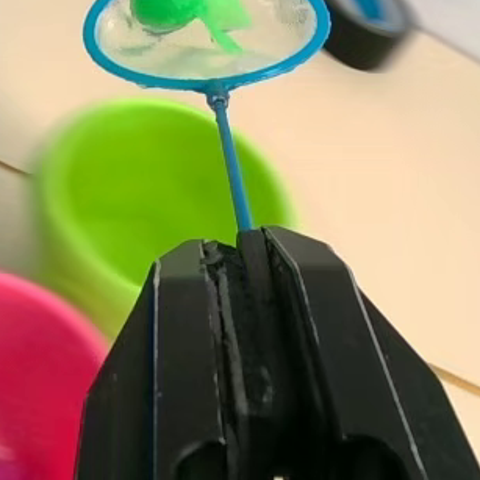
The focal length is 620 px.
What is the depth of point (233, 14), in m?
0.194
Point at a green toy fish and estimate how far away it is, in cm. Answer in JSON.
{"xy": [166, 2], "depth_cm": 19.8}
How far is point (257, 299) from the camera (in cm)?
7.5
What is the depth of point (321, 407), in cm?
6.1
